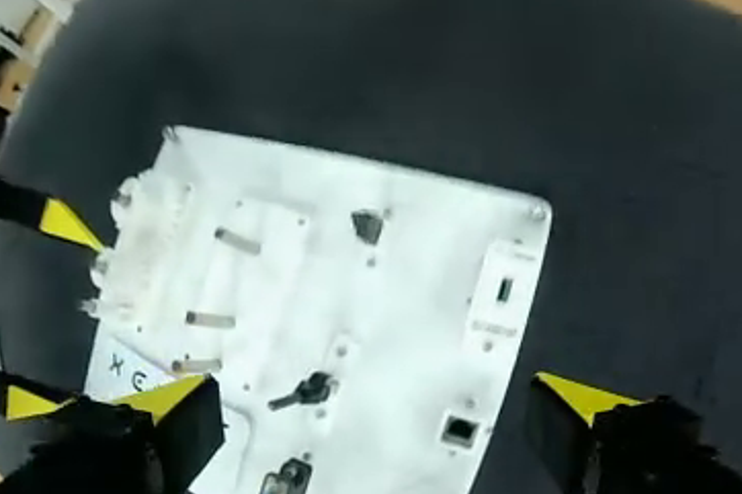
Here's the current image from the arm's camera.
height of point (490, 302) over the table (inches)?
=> roughly 1.0 inches
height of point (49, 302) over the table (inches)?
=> roughly 0.0 inches
